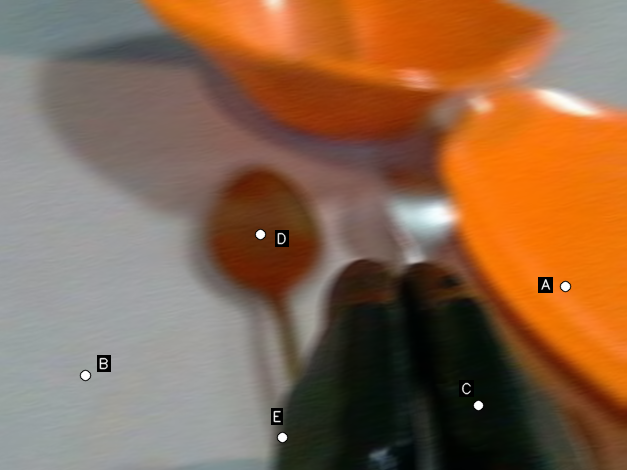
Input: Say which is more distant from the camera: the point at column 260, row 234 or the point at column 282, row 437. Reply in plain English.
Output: The point at column 260, row 234 lies farther out.
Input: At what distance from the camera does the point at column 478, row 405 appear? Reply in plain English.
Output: 6.1 cm.
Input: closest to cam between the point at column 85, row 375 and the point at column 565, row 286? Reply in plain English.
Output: The point at column 85, row 375.
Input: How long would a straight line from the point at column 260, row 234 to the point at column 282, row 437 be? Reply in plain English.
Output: It's about 12.1 cm.
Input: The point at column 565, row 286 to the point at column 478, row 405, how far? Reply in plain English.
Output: Somewhere around 13.9 cm.
